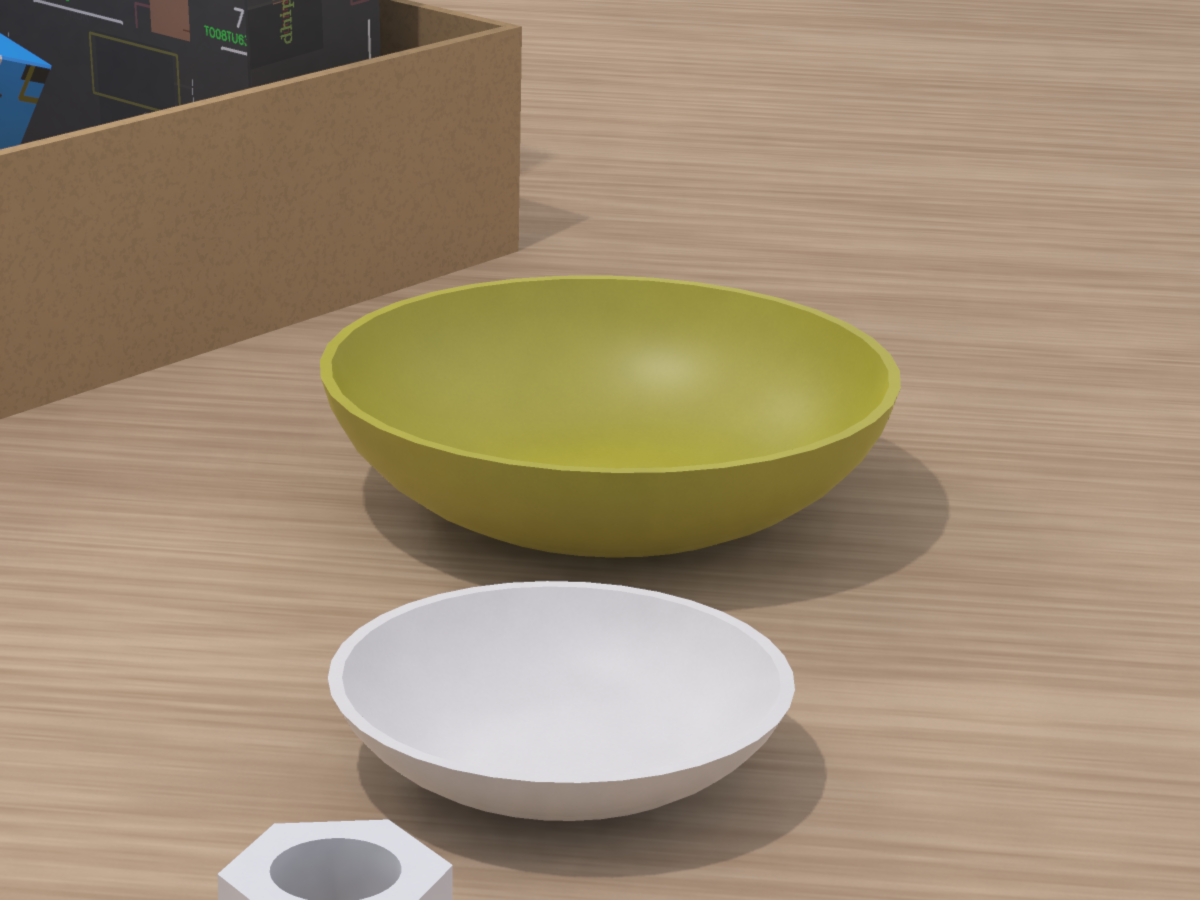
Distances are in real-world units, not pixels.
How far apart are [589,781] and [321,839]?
2.23 inches

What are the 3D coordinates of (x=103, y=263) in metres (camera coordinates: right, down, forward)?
(-0.140, -0.053, 0.880)

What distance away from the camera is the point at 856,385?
2.701ft

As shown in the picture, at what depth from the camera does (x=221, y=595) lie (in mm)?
758

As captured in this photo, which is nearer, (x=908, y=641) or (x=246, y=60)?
(x=908, y=641)

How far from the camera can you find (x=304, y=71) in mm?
972

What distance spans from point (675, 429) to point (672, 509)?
11.1 centimetres

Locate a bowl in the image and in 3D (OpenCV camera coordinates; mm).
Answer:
(609, 408), at (3, -11, 859)

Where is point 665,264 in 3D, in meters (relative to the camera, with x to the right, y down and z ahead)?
(0.021, -0.060, 1.010)

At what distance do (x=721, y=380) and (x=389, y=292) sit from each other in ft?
0.517

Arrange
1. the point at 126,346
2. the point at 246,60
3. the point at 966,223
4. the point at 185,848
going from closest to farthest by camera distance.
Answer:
the point at 185,848 → the point at 126,346 → the point at 246,60 → the point at 966,223

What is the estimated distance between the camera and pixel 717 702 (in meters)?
0.687

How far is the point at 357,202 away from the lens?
37.57 inches

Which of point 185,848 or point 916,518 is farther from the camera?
point 916,518

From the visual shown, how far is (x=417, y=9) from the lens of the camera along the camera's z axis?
1015 millimetres

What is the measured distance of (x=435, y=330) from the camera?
2.793 ft

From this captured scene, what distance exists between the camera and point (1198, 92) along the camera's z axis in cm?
123.4

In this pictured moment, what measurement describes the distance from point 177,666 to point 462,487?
0.081 m
